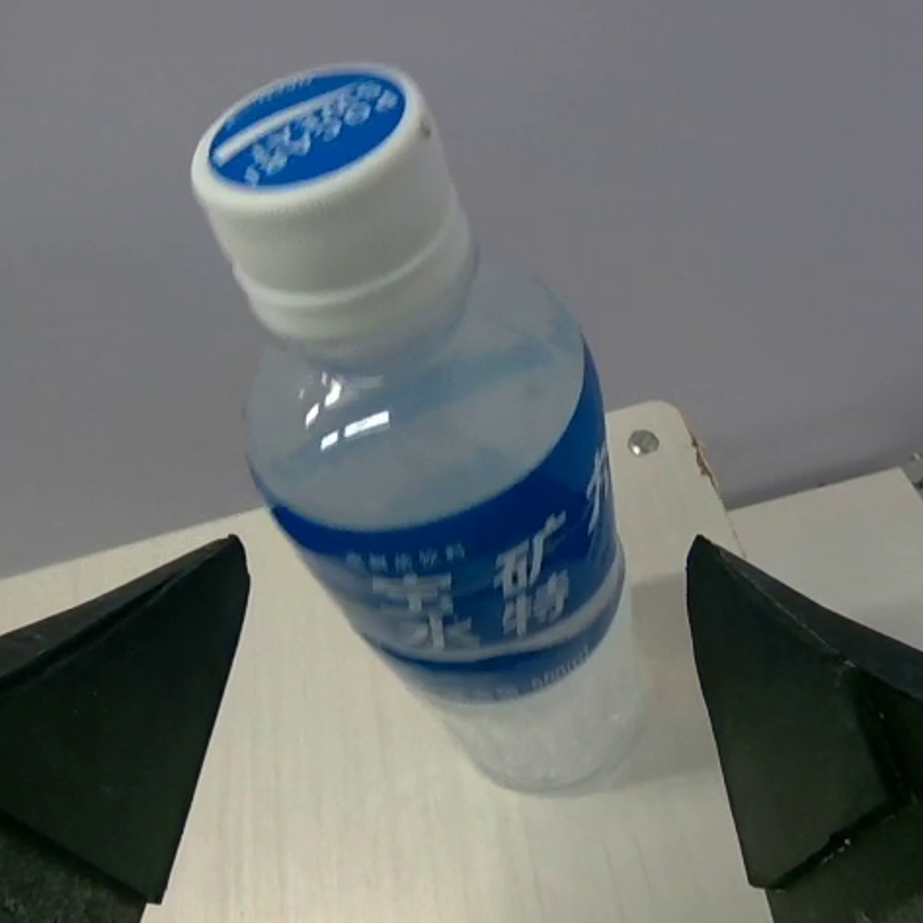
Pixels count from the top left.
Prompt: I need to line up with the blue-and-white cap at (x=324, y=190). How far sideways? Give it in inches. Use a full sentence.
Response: With respect to the gripper tips, the lateral displacement of the blue-and-white cap at (x=324, y=190) is 0.5 inches to the left.

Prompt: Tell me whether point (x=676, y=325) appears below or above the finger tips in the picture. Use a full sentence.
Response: In the picture, point (x=676, y=325) is above the finger tips.

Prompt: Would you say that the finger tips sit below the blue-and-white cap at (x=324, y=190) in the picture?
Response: Yes.

